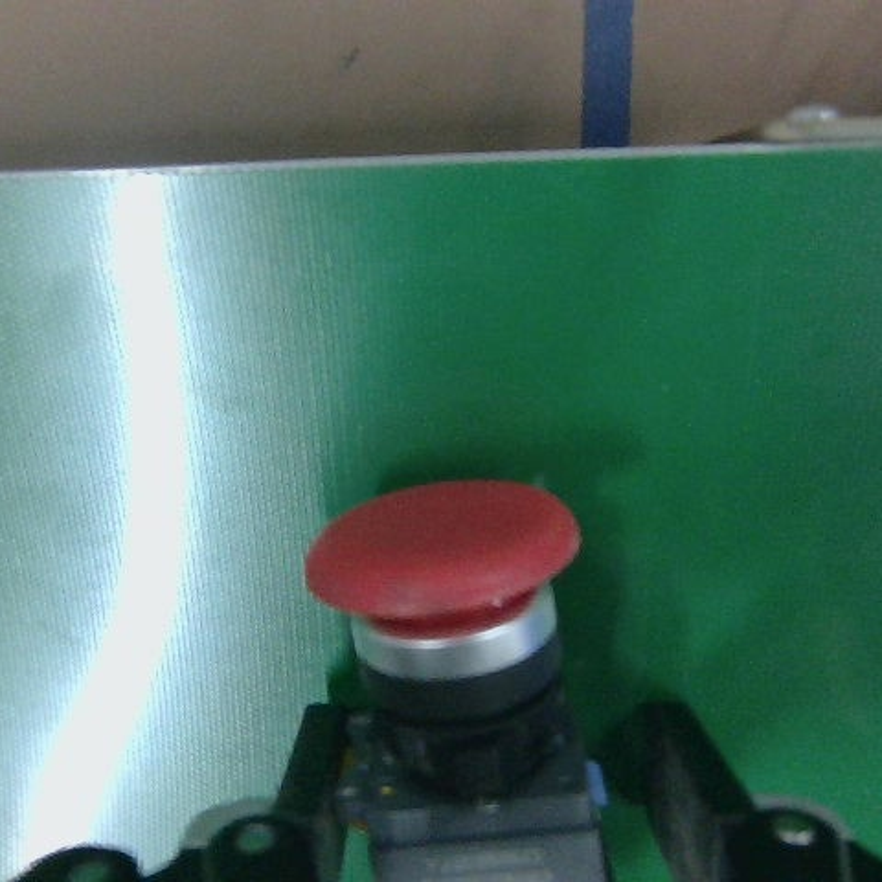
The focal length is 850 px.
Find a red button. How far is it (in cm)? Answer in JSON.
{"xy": [452, 555], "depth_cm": 11.6}
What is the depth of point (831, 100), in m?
0.18
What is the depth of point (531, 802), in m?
0.12
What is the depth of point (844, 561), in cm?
13.6
